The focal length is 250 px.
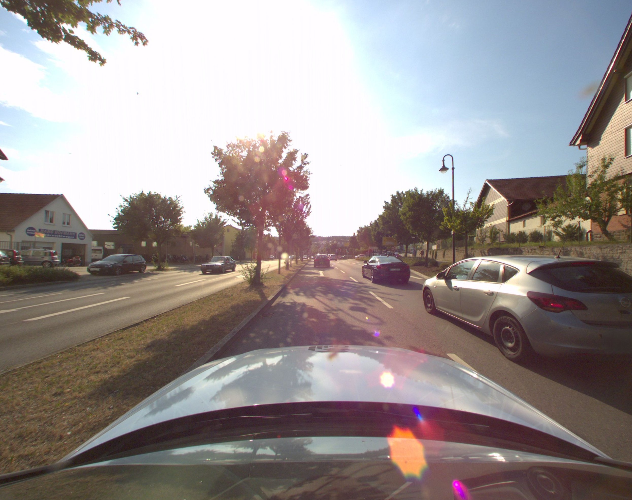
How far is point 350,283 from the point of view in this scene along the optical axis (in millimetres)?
12212

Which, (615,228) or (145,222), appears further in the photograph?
(145,222)

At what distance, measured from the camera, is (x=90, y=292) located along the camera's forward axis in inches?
426

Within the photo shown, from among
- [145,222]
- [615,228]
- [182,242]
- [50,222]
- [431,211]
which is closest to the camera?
[615,228]

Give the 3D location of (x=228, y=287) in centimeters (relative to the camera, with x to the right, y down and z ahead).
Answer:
(-375, 158, 1071)

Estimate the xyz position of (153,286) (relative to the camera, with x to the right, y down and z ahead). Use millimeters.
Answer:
(-8102, 1796, 12658)

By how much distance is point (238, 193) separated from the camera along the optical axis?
7994 millimetres

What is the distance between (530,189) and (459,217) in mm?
23906

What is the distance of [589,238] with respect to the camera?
15.3 metres

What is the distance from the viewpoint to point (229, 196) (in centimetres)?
837

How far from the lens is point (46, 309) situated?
7.48 meters

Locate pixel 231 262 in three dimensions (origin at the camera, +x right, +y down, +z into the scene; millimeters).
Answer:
(-7395, 1067, 21862)

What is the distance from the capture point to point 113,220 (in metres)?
21.4

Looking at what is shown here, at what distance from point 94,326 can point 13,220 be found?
104 ft

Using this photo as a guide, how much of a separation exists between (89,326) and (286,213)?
795 centimetres

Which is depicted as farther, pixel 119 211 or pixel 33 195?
pixel 33 195

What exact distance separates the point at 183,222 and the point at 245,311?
946 inches

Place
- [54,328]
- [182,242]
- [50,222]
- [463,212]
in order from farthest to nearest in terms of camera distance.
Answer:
[182,242] → [50,222] → [463,212] → [54,328]

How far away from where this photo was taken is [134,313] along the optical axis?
6.64 metres

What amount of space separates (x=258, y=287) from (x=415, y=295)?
19.8ft

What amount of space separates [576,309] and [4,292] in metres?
18.0

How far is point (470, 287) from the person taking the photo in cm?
427

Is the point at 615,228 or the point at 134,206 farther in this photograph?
the point at 134,206
